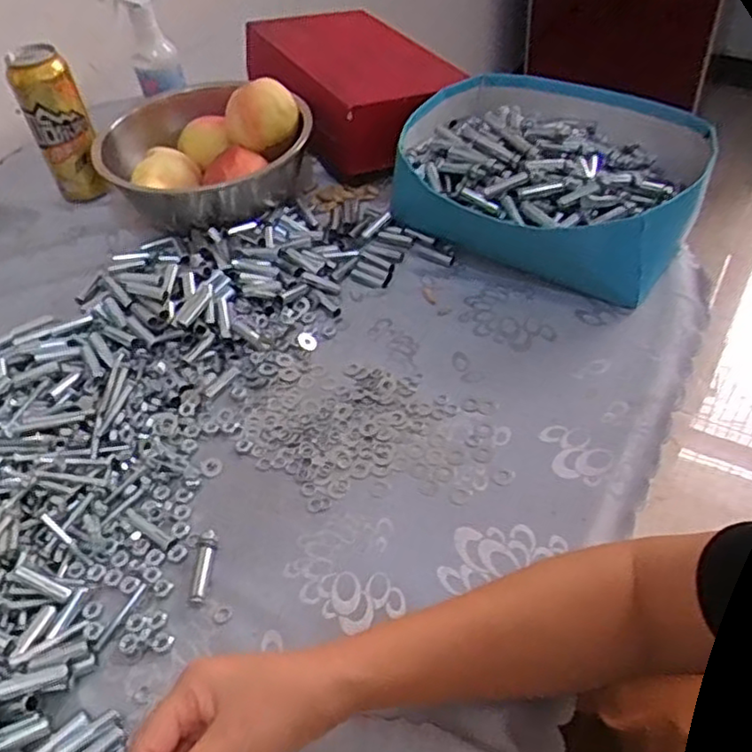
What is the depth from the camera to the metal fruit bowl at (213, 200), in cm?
77.2
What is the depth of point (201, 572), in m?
0.492
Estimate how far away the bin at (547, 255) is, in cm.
71.9
